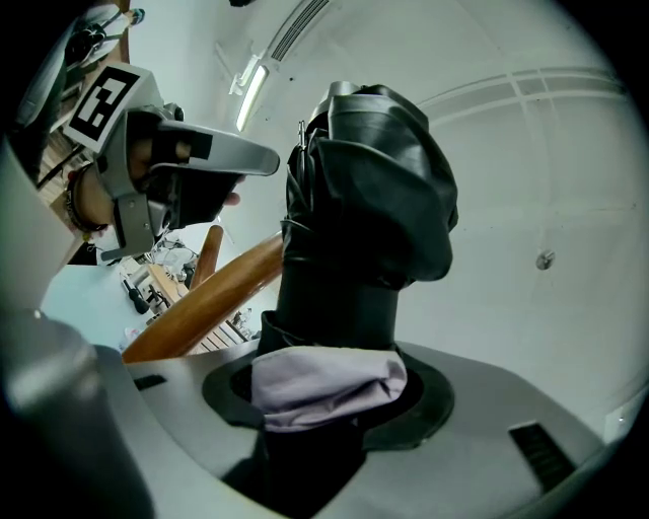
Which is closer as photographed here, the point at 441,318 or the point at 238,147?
the point at 238,147

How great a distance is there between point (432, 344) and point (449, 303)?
149.1 cm

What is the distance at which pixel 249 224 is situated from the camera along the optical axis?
3389 mm

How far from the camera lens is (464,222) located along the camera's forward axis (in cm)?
140.9

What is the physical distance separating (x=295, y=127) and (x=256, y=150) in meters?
2.747

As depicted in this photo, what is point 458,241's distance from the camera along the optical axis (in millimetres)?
1576

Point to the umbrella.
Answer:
(365,204)

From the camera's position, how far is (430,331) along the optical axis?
8.937 feet

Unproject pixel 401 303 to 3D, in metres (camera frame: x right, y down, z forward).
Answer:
(1.545, 0.889, 2.877)

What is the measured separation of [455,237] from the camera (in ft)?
5.169

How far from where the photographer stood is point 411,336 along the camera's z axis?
10.386 feet

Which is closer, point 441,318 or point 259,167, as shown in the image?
point 259,167

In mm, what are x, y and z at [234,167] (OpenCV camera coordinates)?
(-72, -74, 101)

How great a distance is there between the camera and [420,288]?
2.380 m

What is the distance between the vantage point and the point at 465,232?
57.27 inches

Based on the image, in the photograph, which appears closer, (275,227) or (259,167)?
(259,167)

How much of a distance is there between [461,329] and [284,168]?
456.9 centimetres

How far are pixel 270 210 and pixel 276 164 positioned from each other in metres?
3.703
